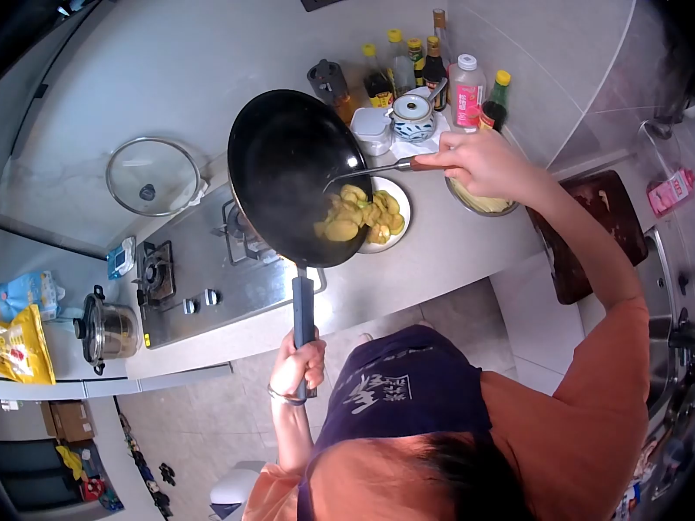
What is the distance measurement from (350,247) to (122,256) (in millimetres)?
1011

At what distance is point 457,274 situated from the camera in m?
0.557

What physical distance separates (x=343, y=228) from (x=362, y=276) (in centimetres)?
12.3

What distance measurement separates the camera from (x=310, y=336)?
35.8 cm

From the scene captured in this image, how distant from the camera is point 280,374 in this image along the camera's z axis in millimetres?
321

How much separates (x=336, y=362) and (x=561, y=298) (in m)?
1.196

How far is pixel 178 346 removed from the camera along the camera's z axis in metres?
0.690

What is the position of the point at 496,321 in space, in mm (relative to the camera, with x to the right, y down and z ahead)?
(847, 339, 1320)

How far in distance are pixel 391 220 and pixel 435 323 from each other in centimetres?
95.5

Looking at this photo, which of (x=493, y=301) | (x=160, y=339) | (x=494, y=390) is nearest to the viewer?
(x=494, y=390)

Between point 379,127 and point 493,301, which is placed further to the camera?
point 493,301

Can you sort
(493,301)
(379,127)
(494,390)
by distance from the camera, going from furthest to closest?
(493,301)
(379,127)
(494,390)

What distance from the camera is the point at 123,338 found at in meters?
0.660

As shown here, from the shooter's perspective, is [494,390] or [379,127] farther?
[379,127]

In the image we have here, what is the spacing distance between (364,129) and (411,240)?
27.6 centimetres

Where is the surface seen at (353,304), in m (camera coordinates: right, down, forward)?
(0.014, 0.098, 0.585)

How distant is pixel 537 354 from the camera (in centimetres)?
78.8

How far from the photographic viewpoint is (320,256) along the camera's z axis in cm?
46.6

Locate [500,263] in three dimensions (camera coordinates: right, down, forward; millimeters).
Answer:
(353, 4, 546)

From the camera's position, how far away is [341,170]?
1.661 feet

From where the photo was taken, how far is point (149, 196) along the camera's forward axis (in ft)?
2.017

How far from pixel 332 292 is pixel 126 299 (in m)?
0.896
